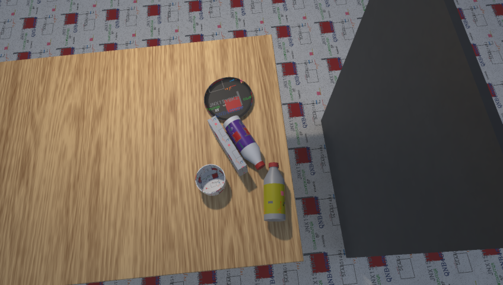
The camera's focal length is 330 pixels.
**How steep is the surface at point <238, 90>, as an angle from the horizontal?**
Around 0 deg.

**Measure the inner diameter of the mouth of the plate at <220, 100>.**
Around 160 millimeters.

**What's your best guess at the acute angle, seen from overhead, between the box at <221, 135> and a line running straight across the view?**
Around 59 deg.

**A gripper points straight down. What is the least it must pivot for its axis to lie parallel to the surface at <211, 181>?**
Around 90 deg.

